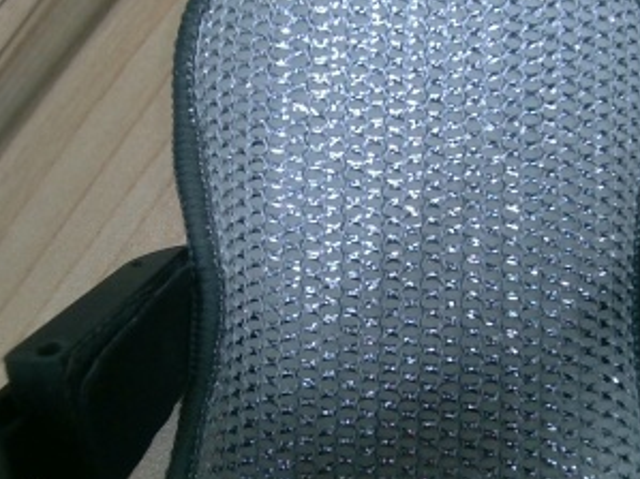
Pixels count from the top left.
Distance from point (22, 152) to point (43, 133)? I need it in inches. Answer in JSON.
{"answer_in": 0.3}
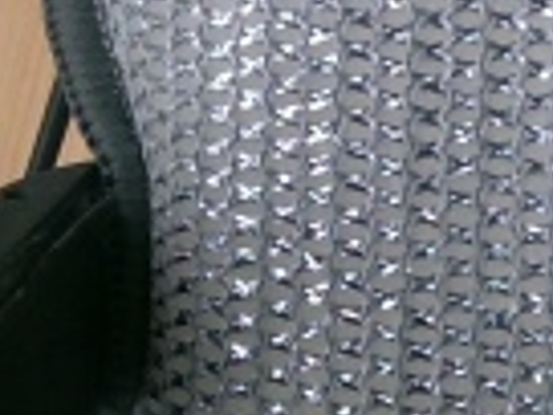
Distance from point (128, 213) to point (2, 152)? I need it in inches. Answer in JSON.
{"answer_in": 10.4}
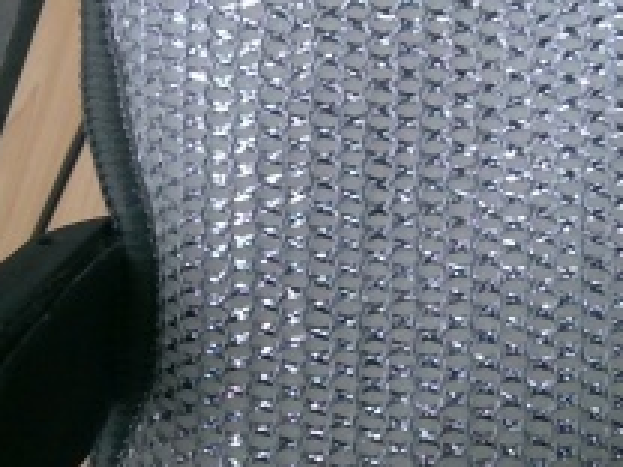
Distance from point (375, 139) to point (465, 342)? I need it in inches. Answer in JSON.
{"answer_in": 1.1}
